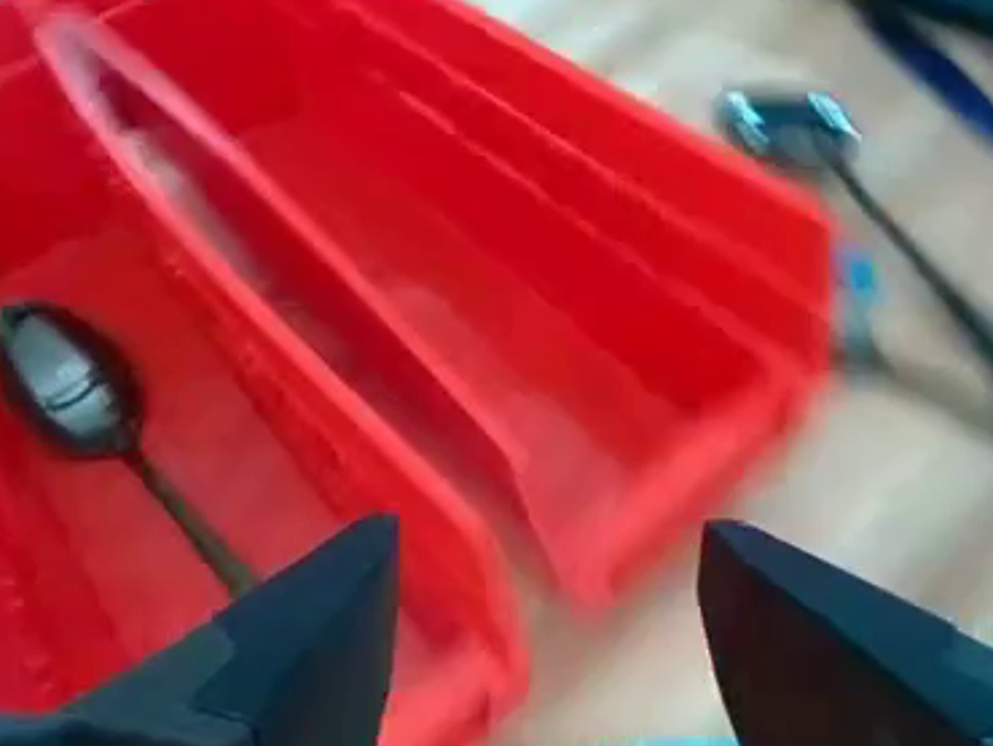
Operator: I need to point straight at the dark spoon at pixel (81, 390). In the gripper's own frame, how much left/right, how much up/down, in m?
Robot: left: 0.140 m, down: 0.041 m
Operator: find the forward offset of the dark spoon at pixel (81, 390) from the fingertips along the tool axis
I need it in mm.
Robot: 190 mm
